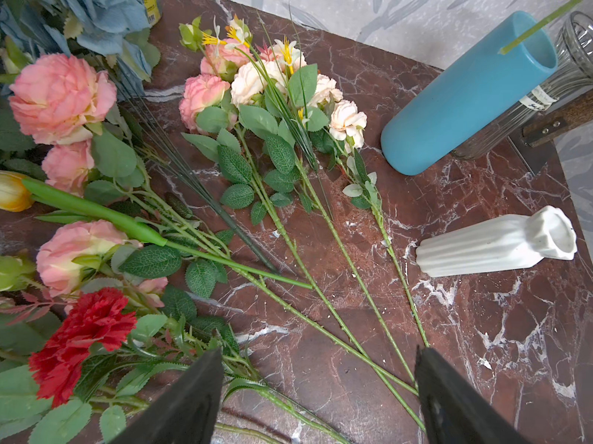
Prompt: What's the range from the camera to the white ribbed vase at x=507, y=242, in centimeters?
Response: 27.4 centimeters

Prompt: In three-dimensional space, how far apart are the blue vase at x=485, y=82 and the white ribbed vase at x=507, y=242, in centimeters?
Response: 16.8 centimeters

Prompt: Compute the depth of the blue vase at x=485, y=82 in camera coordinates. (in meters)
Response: 0.274 meters

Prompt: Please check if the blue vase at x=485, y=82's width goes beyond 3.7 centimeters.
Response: yes

